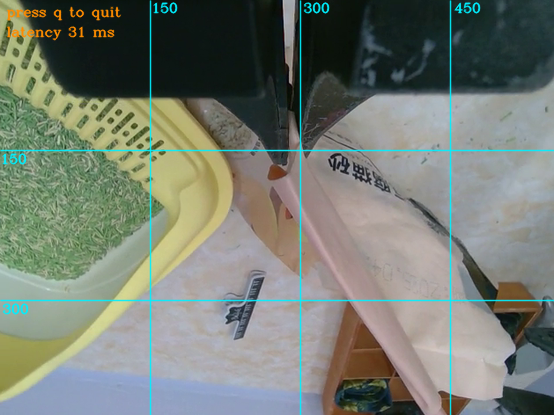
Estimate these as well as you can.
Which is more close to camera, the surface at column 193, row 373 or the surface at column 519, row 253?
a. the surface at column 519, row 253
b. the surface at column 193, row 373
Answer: a. the surface at column 519, row 253
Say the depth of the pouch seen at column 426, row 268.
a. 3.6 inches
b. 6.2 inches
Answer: b. 6.2 inches
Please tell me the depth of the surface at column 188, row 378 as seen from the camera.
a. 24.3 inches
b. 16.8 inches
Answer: a. 24.3 inches
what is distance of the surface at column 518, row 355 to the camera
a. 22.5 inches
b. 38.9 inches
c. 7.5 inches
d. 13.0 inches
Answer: a. 22.5 inches
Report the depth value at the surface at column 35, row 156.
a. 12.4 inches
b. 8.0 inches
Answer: a. 12.4 inches
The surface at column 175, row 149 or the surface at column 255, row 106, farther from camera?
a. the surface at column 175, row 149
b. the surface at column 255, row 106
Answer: a. the surface at column 175, row 149
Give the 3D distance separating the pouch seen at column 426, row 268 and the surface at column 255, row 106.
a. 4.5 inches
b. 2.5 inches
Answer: a. 4.5 inches
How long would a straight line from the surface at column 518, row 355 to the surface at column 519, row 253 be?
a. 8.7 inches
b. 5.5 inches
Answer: a. 8.7 inches
